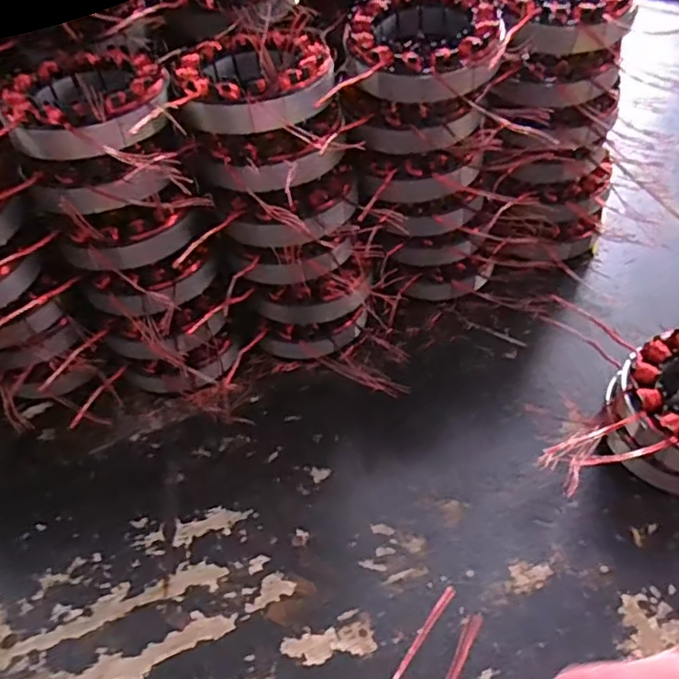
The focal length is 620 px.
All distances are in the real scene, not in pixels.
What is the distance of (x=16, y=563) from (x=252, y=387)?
16.9 centimetres

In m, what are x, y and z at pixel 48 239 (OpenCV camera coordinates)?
(-0.165, -0.056, 0.353)

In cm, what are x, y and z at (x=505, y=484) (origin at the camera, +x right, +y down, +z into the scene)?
(9.8, 8.6, 37.0)

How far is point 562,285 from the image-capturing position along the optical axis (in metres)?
0.464

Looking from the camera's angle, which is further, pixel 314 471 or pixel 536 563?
pixel 314 471

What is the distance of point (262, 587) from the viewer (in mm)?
335

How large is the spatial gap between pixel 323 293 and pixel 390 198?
72 mm

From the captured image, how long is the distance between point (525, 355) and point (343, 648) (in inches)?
8.92

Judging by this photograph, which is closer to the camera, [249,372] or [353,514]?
[353,514]

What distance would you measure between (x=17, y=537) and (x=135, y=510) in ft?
0.218

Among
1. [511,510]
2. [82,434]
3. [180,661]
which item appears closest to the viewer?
[180,661]

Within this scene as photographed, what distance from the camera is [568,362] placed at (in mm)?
425

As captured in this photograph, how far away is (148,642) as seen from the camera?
0.318 metres

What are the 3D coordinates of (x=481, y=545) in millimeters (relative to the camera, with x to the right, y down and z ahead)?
(78, 114, 344)

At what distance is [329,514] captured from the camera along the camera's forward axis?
1.188 ft

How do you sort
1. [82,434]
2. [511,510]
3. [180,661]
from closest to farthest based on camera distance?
[180,661] → [511,510] → [82,434]

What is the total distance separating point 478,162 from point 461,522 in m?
0.213

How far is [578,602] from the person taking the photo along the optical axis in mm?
321

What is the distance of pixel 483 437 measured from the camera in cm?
39.5

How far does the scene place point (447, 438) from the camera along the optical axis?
0.395 m

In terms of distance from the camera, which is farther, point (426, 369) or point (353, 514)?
point (426, 369)

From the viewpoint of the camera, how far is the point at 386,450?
390mm

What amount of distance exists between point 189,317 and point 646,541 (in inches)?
11.55
